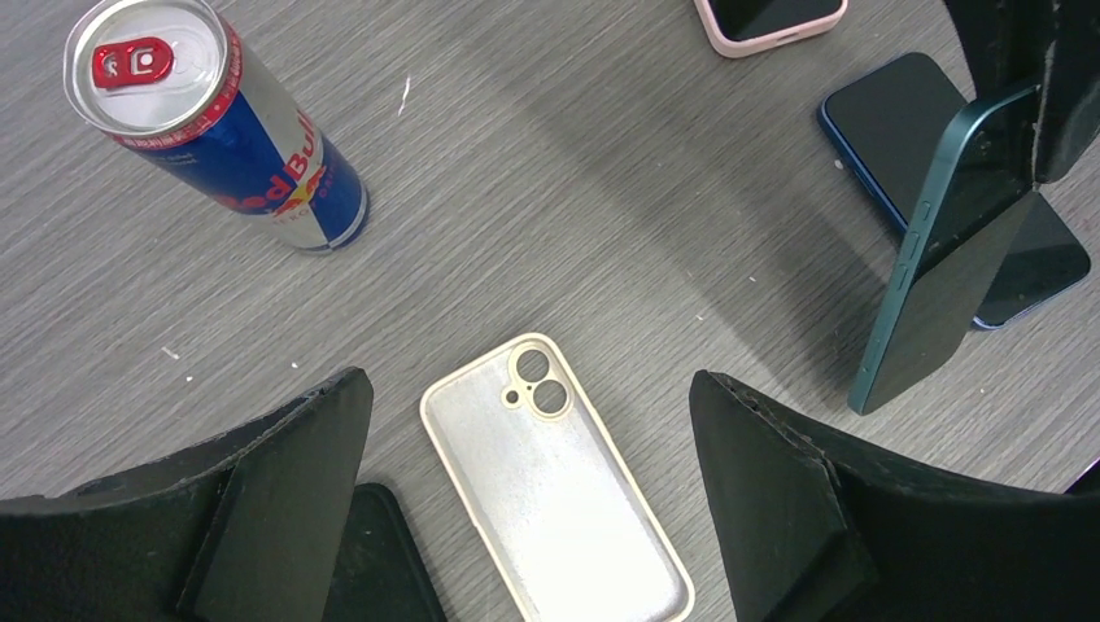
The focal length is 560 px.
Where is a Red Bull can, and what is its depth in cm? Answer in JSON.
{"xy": [170, 84], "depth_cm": 17.2}
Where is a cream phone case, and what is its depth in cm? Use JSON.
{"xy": [575, 538], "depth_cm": 26.9}
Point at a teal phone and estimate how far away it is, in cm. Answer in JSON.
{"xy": [976, 201], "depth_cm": 19.1}
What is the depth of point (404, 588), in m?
0.26
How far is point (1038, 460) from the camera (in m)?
0.27
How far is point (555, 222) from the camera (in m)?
0.30
